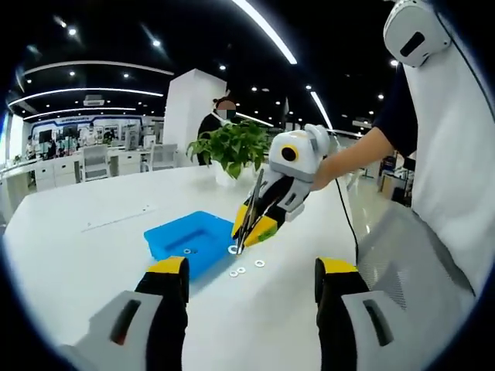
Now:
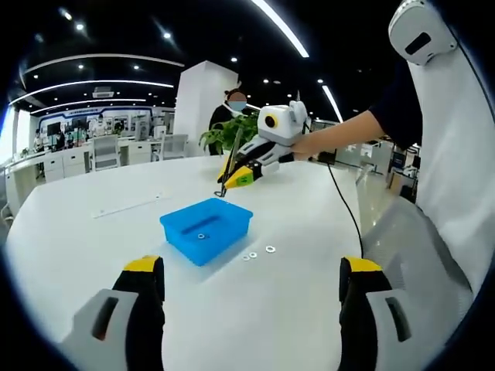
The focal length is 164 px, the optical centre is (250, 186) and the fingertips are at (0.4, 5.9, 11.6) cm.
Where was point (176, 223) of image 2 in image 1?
[161, 238]
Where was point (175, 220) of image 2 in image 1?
[159, 235]
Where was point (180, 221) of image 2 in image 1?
[165, 236]
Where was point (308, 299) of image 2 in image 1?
[301, 315]
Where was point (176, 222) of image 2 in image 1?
[161, 237]
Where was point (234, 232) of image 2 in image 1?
[221, 246]
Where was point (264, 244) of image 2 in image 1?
[254, 258]
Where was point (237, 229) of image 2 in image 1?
[225, 244]
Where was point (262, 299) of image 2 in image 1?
[252, 317]
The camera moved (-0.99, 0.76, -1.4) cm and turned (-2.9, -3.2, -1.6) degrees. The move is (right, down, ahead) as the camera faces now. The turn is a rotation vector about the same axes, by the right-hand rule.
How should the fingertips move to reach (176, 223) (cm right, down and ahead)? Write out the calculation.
In image 1: (161, 238)
Lens distortion: too large to triangulate
Estimated depth ≈ 31.9 cm
Right of the camera ≈ -15.9 cm
Down from the camera ≈ 8.1 cm
From the fingertips = (right, down, depth) − fingertips = (-15.9, 8.1, 31.9) − (0.4, 5.9, 11.6) = (-16.3, 2.2, 20.3) cm
Would the fingertips close on that exact spot? no
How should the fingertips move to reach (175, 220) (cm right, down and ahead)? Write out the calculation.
In image 1: (159, 235)
Lens distortion: too large to triangulate
Estimated depth ≈ 31.5 cm
Right of the camera ≈ -16.1 cm
Down from the camera ≈ 7.3 cm
From the fingertips = (right, down, depth) − fingertips = (-16.1, 7.3, 31.5) − (0.4, 5.9, 11.6) = (-16.5, 1.4, 19.9) cm
Would the fingertips close on that exact spot? no
